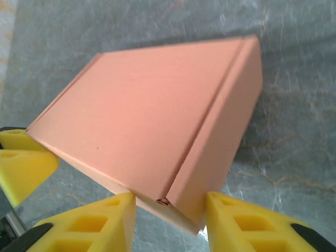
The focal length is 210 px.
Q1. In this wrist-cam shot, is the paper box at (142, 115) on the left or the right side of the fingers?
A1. Left

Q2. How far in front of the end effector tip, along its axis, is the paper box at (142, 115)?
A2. 33 millimeters

